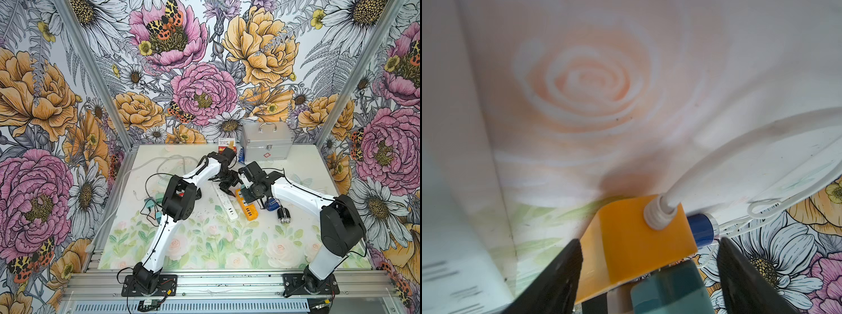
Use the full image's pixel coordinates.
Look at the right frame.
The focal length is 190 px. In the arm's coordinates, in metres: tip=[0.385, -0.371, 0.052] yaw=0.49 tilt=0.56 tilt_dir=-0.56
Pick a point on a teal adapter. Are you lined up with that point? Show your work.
Teal adapter: at (668, 292)
Going straight down, the gripper lands at: (647, 233)
Error right in the image ≈ 0.003 m
Error up in the image ≈ -0.018 m
Image right, in the arm's axes = (cos(yaw), sin(yaw)) = (cos(0.49), sin(0.49)) = (0.882, 0.471)
Image up, in the arm's axes = (-sin(yaw), cos(yaw)) = (-0.471, 0.882)
Move = error right * image right + error up * image up = 0.003 * (0.882, 0.471) + (-0.018) * (-0.471, 0.882) = (0.011, -0.014) m
Goal = tip + move = (0.385, -0.371) + (0.011, -0.014) = (0.396, -0.385) m
Distance to move = sqrt(0.011^2 + (-0.014)^2) = 0.018 m
Lined up (within 0.02 m)? 0.018 < 0.02, so yes
